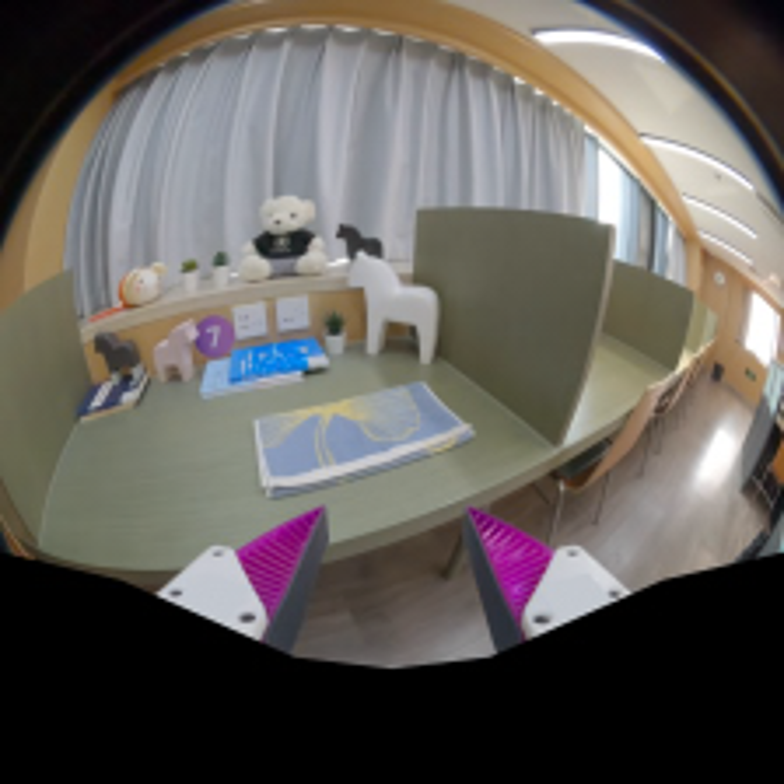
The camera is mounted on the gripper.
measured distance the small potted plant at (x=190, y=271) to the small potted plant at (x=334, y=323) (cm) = 48
